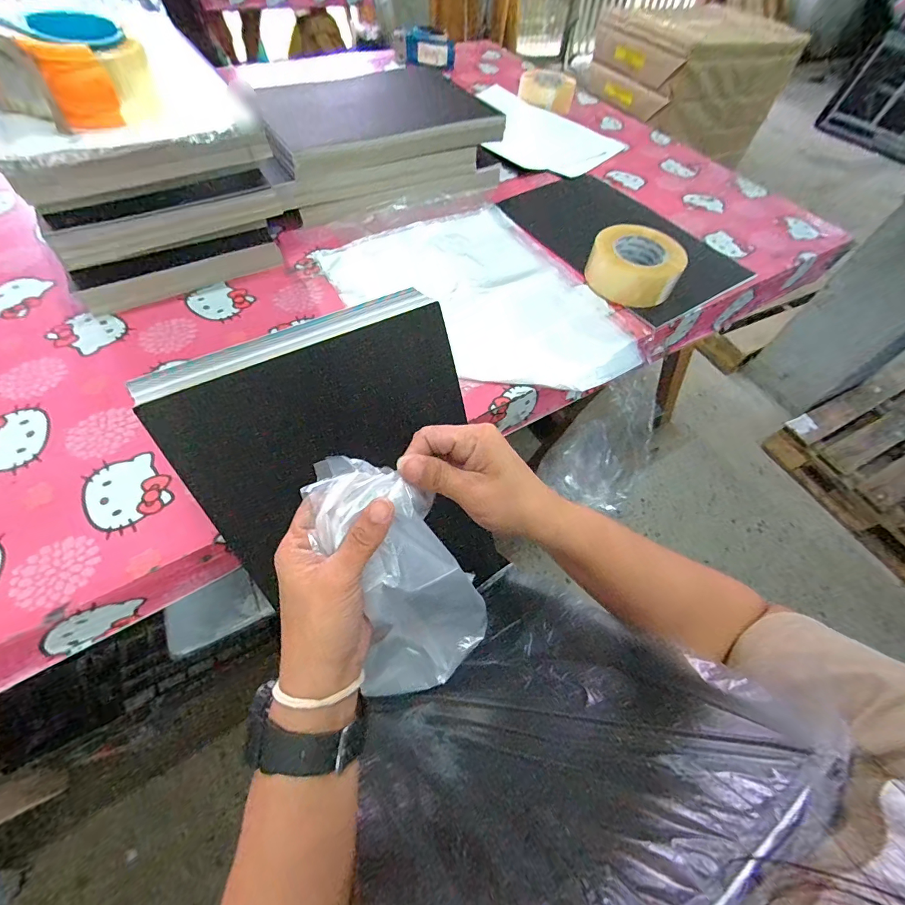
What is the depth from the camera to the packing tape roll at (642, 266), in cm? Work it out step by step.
Edge pixels: (585, 265), (687, 265)
Physical span across the line of sight ≈ 15.2 cm
Apparent span = 687 - 585 = 102 px
Focal length ≈ 410 px
Depth = focal length * physical span / apparent span = 410 * 15.2 / 102 = 61.1 cm
